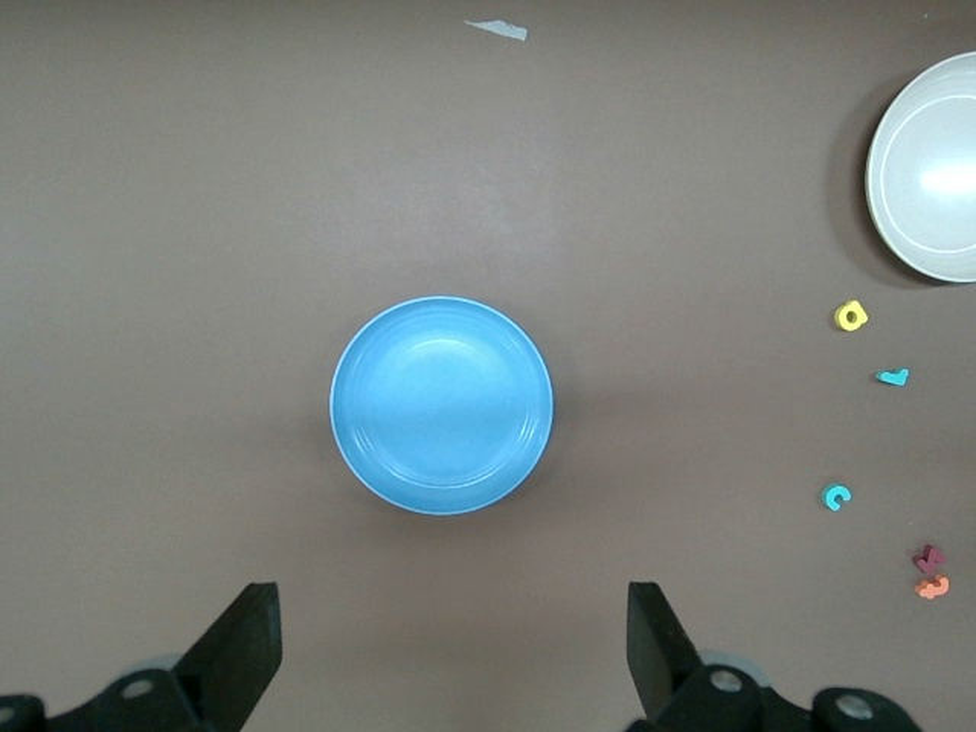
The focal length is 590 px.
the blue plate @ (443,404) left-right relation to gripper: left
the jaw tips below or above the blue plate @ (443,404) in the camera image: below
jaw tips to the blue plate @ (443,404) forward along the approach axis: 38.1 centimetres
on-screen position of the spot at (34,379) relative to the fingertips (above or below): above
